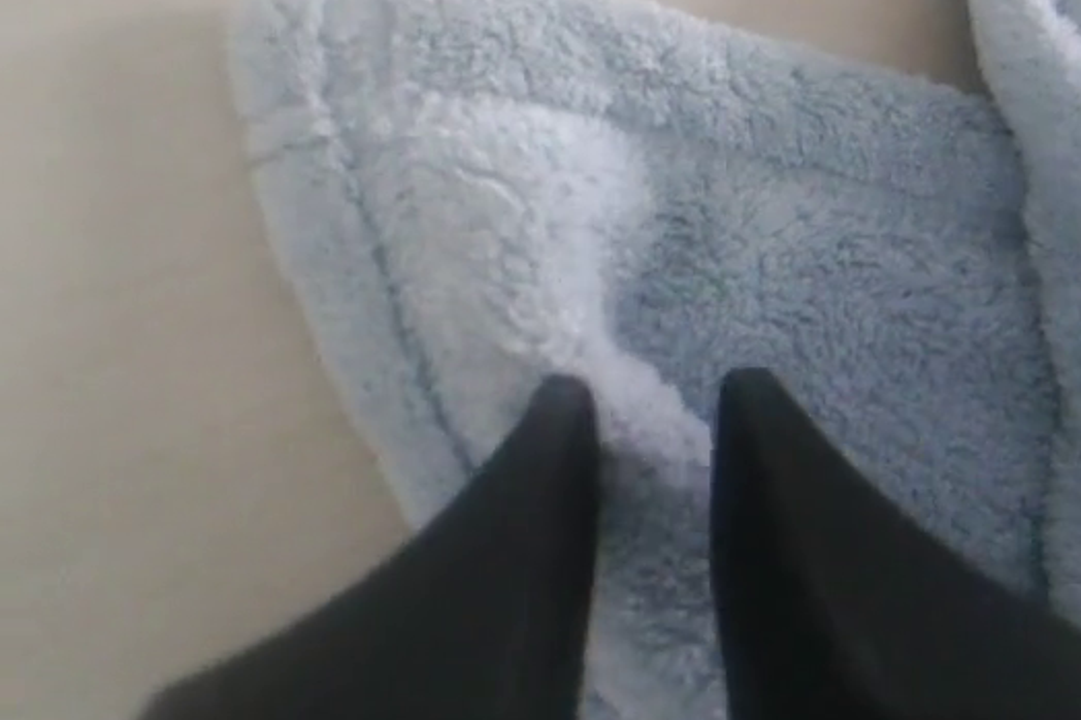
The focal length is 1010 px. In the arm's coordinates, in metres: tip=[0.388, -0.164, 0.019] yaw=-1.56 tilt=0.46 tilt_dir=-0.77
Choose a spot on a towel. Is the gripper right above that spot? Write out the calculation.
Towel: pixel (1034, 298)
Where the gripper would land: (643, 469)
Gap right in the picture ~ 0.069 m
Gap up in the picture ~ 0.018 m
Picture right, in the arm's axes = (cos(yaw), sin(yaw)) = (cos(-1.56), sin(-1.56)) = (0.011, -1.000)
Picture up, in the arm's axes = (-sin(yaw), cos(yaw)) = (1.000, 0.011)
Move = gap right * picture right + gap up * picture up = 0.069 * (0.011, -1.000) + 0.018 * (1.000, 0.011) = (0.019, -0.069) m
Goal = tip + move = (0.388, -0.164) + (0.019, -0.069) = (0.407, -0.233) m
Length of the move = sqrt(0.019**2 + (-0.069)**2) = 0.072 m
Lined up (within 0.02 m)? 0.072 >= 0.02, so no
